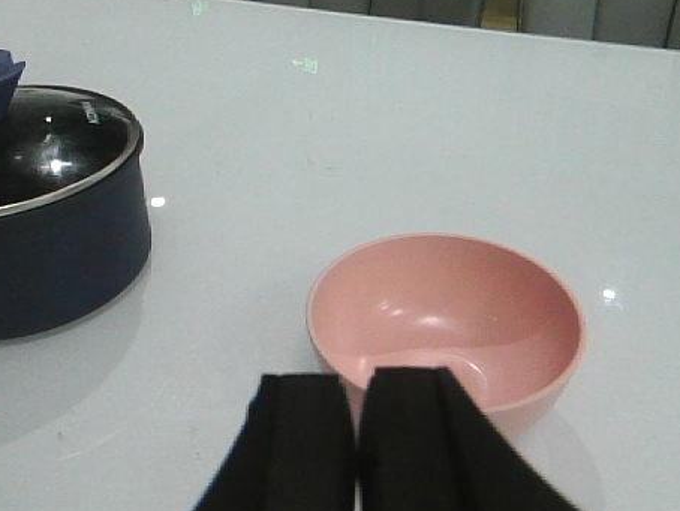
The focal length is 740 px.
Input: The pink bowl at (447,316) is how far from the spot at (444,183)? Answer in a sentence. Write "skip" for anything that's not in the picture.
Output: I get 18.5 centimeters.
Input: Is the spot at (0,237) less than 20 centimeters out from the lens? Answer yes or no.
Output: no
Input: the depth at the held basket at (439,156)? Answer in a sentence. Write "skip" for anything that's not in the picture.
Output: skip
